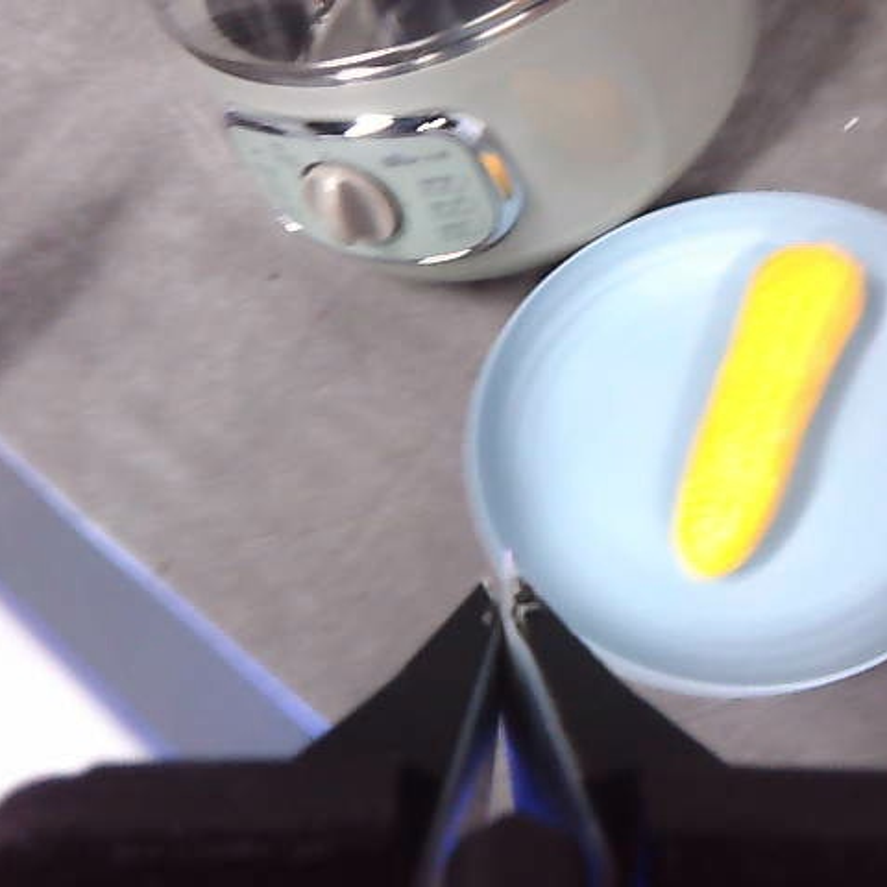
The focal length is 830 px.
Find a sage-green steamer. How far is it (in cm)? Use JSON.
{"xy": [455, 111], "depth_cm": 29.1}
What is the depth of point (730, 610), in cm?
30.0
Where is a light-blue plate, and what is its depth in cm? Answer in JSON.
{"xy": [601, 409], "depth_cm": 34.9}
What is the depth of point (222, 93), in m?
0.320
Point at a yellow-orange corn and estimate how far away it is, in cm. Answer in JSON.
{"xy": [767, 409], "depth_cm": 29.0}
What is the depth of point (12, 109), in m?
0.572
